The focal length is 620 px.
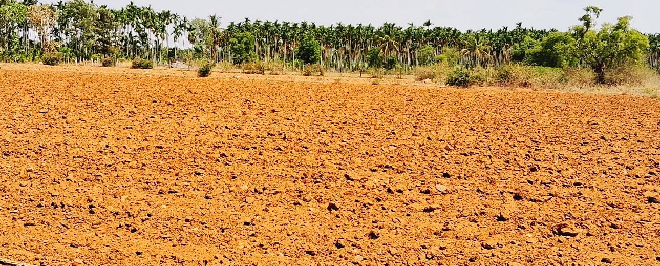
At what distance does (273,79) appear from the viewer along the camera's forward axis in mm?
21792

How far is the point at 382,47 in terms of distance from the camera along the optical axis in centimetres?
7603

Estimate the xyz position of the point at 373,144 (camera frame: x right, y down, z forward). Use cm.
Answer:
(66, 18, 985)

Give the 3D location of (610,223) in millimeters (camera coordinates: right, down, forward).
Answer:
(3086, 999, 7338)

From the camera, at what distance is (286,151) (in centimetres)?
933

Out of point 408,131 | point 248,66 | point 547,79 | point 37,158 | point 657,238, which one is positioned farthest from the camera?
point 248,66

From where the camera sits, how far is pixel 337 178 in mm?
8409

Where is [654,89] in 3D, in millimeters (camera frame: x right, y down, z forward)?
(10221, -1391, 20963)

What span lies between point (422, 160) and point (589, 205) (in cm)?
228

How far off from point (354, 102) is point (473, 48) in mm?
68092

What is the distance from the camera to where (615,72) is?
27.4 metres

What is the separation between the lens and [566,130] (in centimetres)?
1108

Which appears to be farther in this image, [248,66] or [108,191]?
[248,66]

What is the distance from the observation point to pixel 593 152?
390 inches

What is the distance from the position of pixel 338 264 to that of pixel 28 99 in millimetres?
8361

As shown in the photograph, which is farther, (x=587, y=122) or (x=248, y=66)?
(x=248, y=66)

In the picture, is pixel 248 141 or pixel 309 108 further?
pixel 309 108

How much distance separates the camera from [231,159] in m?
8.92

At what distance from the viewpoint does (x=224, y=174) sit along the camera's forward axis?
27.6ft

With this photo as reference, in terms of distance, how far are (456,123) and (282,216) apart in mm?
5002

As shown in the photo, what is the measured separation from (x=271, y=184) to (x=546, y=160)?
13.5 ft

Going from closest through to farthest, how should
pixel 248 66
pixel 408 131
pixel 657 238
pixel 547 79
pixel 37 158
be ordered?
pixel 657 238
pixel 37 158
pixel 408 131
pixel 547 79
pixel 248 66

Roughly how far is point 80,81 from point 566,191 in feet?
36.5
